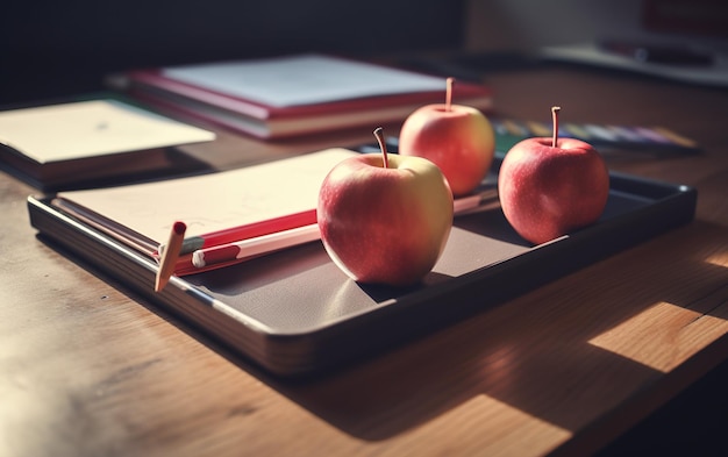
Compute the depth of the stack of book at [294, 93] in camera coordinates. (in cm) 96.6 cm
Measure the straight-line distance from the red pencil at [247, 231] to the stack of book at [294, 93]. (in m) 0.321 m
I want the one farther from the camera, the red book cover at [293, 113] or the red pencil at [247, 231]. the red book cover
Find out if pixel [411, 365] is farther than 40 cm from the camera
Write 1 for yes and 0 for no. 1
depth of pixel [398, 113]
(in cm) 97.3 cm
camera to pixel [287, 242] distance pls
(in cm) 67.1 cm
